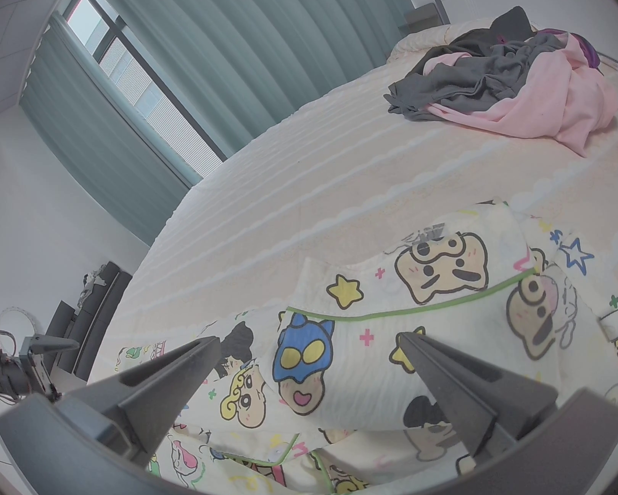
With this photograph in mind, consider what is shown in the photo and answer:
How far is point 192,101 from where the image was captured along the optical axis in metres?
1.069

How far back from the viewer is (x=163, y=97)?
106.9 centimetres

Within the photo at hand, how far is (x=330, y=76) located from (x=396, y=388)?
4.997 feet

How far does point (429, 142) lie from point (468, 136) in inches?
1.90

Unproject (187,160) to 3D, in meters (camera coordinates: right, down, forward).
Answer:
(-1.059, -0.750, 1.450)

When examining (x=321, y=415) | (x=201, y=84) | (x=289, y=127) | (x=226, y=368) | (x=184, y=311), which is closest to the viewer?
(x=321, y=415)

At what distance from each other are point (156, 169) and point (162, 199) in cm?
34.0

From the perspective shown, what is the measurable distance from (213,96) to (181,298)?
144.7 centimetres

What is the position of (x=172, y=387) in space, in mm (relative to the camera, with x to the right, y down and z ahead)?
(-46, 48, 51)

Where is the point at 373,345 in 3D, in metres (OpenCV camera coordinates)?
(0.033, 0.050, 0.094)

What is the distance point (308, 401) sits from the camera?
0.296ft

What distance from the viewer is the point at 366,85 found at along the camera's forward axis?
1.854 ft

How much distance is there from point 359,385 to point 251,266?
0.618 ft

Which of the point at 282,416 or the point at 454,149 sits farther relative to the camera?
the point at 454,149

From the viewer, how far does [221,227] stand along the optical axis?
0.393 metres

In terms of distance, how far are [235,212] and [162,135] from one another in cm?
162.7

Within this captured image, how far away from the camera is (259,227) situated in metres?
0.293

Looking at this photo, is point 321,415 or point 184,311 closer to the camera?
point 321,415

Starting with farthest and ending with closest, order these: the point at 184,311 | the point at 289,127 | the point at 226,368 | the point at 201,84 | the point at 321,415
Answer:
the point at 201,84, the point at 289,127, the point at 184,311, the point at 226,368, the point at 321,415

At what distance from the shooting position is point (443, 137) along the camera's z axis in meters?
0.195

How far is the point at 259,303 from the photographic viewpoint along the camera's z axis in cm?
18.9

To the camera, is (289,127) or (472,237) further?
(289,127)

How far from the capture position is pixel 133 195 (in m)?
1.559
